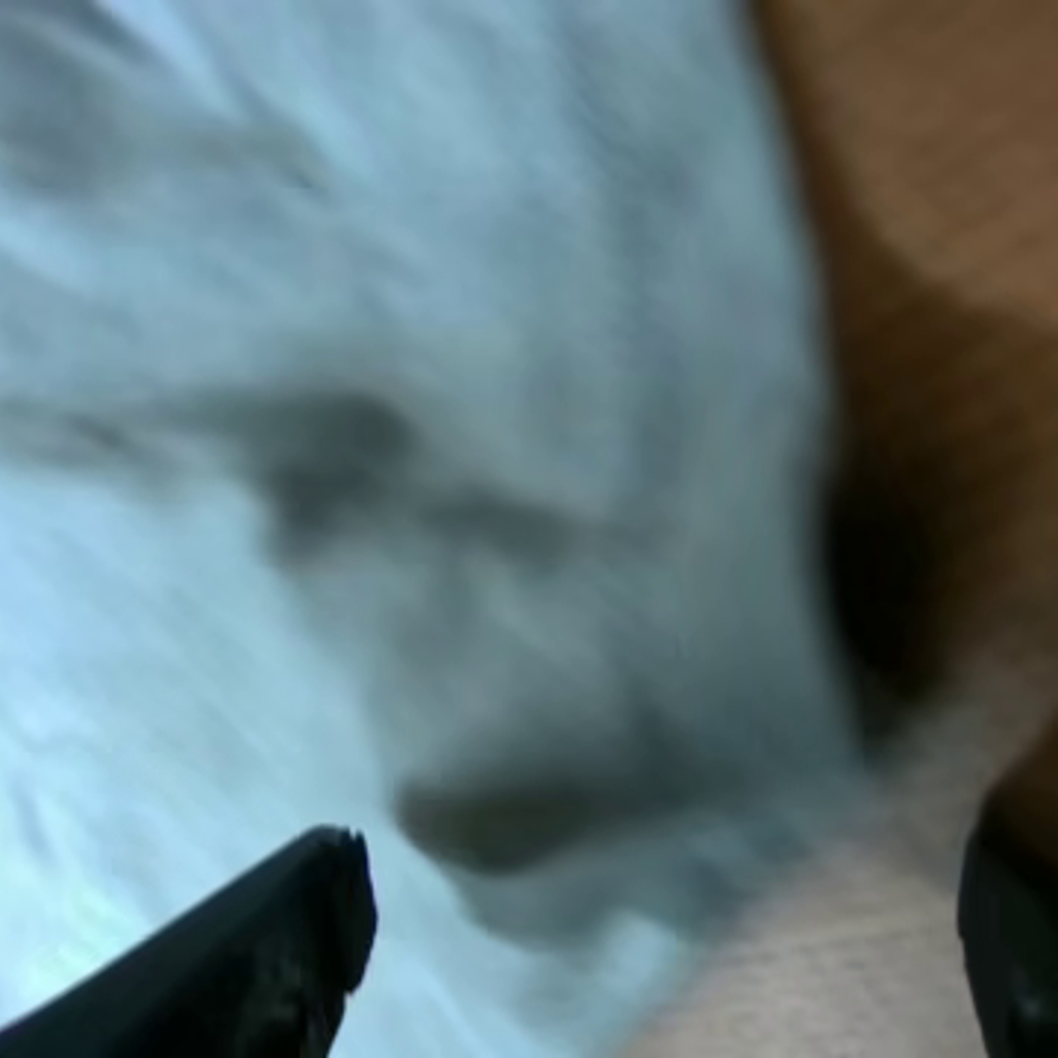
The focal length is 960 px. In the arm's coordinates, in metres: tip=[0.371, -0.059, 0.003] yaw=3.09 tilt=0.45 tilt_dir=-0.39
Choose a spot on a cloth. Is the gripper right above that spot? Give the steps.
Cloth: pixel (280, 386)
Where the gripper would land: (719, 802)
Error right in the image ≈ -0.060 m
Error up in the image ≈ 0.043 m
Image right, in the arm's axes = (cos(yaw), sin(yaw)) = (cos(3.09), sin(3.09)) = (-0.999, 0.052)
Image up, in the arm's axes = (-sin(yaw), cos(yaw)) = (-0.052, -0.999)
Move = error right × image right + error up × image up = -0.060 × (-0.999, 0.052) + 0.043 × (-0.052, -0.999) = (0.058, -0.046) m
Goal = tip + move = (0.371, -0.059) + (0.058, -0.046) = (0.429, -0.105) m
Distance to move = √(0.058² + (-0.046)²) = 0.074 m
Lined up (within 0.02 m)? 0.074 ≥ 0.02, so no
